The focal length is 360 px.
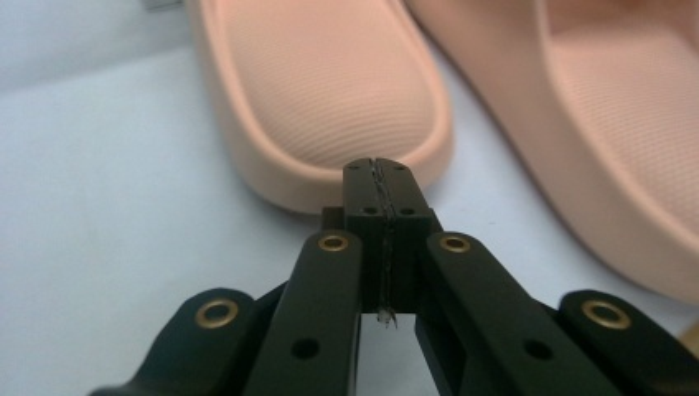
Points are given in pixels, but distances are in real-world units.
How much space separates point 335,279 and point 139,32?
0.629ft

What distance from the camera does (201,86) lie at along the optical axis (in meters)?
0.17

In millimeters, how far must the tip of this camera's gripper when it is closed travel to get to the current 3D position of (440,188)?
47

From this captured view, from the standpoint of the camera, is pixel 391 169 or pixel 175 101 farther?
pixel 175 101

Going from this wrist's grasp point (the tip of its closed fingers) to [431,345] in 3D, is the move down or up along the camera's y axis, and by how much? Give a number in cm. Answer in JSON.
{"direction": "down", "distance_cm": 2.9}

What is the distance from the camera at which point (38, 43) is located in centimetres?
17.7

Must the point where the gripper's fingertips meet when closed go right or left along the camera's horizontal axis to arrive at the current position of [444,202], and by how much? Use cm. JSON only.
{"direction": "right", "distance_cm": 2.8}

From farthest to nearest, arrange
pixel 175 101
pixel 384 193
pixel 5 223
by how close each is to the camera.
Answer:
1. pixel 175 101
2. pixel 5 223
3. pixel 384 193

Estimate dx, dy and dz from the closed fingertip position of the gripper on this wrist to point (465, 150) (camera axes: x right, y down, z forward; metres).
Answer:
(0.042, -0.023, 0.048)

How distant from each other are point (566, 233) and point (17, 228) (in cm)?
20.5

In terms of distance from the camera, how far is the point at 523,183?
0.15 metres

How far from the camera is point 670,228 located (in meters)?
0.12

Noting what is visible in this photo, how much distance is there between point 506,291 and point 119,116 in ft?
0.55

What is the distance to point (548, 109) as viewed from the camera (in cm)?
13.9

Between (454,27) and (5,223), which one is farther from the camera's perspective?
(454,27)

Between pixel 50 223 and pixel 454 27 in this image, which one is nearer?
pixel 50 223

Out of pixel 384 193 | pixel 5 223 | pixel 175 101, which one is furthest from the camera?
pixel 175 101

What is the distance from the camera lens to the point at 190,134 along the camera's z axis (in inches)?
6.05

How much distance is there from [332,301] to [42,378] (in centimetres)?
10.3

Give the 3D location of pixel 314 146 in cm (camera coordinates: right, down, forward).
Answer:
(-1.1, -1.6, 11.3)

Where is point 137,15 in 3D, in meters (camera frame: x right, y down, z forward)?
(-0.116, -0.100, 0.193)

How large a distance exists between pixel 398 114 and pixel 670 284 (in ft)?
0.36

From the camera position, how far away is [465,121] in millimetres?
169

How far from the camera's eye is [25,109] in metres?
0.15

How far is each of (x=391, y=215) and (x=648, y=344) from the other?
0.05 meters

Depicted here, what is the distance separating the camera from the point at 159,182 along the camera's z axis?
0.14m

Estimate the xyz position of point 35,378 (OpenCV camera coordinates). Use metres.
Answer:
(-0.091, 0.052, 0.104)
